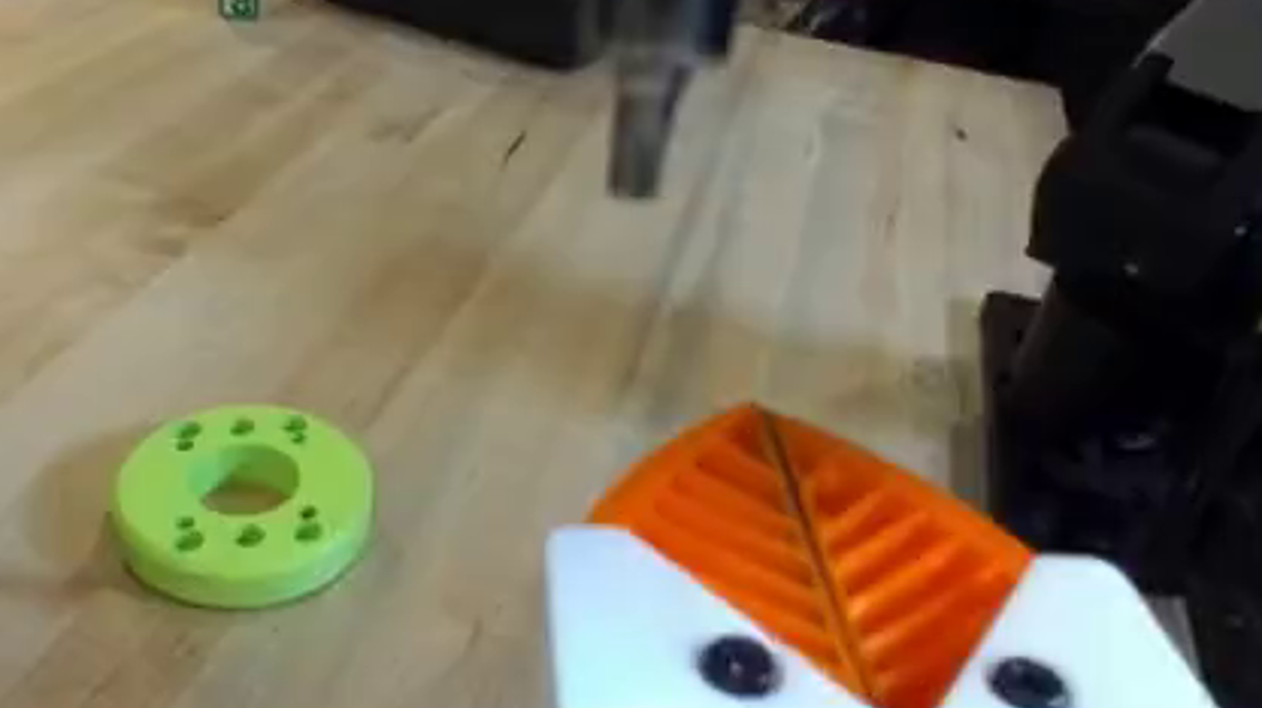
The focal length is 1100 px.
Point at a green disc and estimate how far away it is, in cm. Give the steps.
Pixel: (243, 500)
Endpoints: (113, 506), (370, 506)
Span in the image = 370 - 113 = 257 px
True span ≈ 8.5 cm
Distance from the camera = focal length · true span / span in the image = 1100 · 8.5 / 257 = 36.4 cm
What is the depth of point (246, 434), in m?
0.401
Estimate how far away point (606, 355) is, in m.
0.506
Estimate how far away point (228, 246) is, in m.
0.548
